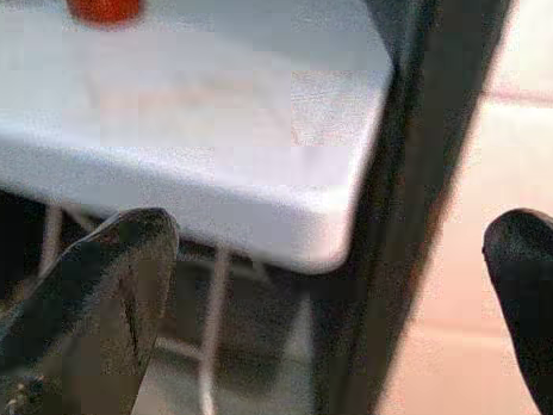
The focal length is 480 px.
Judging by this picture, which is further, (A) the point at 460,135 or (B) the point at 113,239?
(A) the point at 460,135

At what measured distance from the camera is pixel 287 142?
0.29 m

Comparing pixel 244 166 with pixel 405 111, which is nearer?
pixel 244 166

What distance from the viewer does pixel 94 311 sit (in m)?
0.06

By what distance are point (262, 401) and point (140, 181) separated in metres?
0.79

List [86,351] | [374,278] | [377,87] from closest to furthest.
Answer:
1. [86,351]
2. [377,87]
3. [374,278]

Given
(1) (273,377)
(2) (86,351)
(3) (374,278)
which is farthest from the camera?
(1) (273,377)

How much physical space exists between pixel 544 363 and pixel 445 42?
280 millimetres

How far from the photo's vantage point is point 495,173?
37.8 cm

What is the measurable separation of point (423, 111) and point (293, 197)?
0.486 ft

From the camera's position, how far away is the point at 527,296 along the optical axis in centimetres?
8.3

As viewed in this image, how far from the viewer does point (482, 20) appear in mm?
302

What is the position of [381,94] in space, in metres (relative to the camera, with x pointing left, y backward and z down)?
(-0.075, -0.342, -0.081)

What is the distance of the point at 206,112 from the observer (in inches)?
12.28

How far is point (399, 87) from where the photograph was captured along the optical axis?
0.35m

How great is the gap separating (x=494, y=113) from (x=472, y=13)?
3.15 inches

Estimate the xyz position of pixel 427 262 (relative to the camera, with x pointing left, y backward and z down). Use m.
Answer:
(-0.141, -0.448, 0.052)

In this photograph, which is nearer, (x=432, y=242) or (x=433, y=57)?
(x=433, y=57)

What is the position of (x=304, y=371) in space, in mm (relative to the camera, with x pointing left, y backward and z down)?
(-57, -988, 333)

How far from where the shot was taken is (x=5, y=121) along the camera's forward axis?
0.29 meters

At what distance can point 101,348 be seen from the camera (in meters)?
0.07

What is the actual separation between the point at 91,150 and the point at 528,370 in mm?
248
